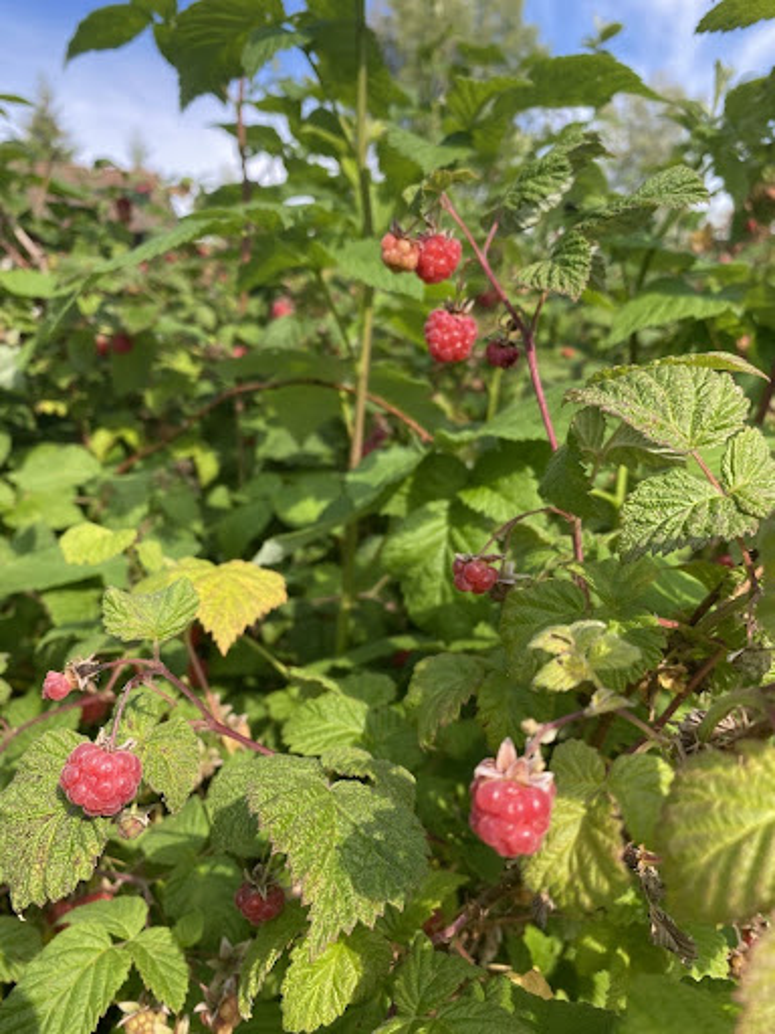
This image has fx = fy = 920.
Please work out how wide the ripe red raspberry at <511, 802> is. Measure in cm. Approximately 1.6 centimeters.
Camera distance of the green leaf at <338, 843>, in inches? 8.4 inches, roughly.
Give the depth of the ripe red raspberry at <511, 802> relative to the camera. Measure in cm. About 17.4 centimeters.
